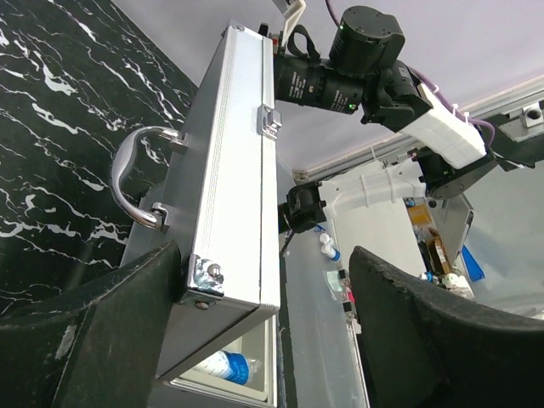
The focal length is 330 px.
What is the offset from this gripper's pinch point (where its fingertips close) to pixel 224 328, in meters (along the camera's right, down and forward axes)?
(-0.018, 0.041, 0.015)

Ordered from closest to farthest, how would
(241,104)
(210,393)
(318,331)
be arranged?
(241,104) < (210,393) < (318,331)

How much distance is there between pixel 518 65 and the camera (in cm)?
78.3

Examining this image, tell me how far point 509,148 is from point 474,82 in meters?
0.18

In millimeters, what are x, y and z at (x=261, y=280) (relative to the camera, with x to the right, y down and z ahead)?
(-2, 33, 151)

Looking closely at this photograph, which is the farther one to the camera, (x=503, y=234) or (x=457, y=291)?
(x=503, y=234)

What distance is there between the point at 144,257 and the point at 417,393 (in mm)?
93

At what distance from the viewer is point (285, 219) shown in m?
0.69

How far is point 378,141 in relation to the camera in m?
0.97

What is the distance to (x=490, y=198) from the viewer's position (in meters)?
2.48

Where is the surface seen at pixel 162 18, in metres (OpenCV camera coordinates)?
(-0.193, -0.351, 0.617)

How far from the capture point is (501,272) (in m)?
2.30

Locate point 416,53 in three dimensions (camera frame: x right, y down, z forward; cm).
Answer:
(33.4, -33.8, 73.4)

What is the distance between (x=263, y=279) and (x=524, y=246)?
2.80 m

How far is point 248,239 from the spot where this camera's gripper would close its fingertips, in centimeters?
1.4

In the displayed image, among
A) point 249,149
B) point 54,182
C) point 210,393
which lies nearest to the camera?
point 249,149

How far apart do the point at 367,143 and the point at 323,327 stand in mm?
534

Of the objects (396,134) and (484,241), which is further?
(484,241)

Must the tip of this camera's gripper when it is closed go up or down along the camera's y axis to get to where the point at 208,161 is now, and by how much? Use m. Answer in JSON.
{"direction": "up", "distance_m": 0.044}

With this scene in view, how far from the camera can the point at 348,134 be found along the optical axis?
37.08 inches

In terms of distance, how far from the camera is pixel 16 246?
0.982 feet

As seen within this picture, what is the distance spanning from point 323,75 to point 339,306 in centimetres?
78.0

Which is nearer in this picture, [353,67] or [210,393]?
[210,393]

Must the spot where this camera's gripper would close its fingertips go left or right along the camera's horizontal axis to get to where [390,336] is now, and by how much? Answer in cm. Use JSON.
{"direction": "right", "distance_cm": 3.8}

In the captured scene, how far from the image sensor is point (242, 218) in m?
0.17

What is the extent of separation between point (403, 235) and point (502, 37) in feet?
6.53

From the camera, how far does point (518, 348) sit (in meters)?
0.05
